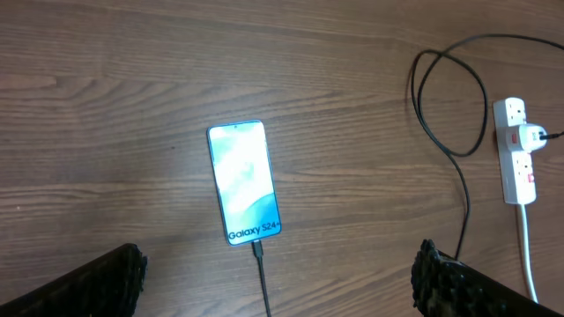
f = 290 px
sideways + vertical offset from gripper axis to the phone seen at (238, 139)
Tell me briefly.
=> Move 59 mm left and 72 mm down.
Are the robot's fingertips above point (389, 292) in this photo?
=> Yes.
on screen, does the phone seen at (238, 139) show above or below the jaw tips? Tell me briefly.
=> In the photo, the phone seen at (238, 139) is above the jaw tips.
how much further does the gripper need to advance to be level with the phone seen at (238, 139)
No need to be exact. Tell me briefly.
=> Approximately 282 mm.
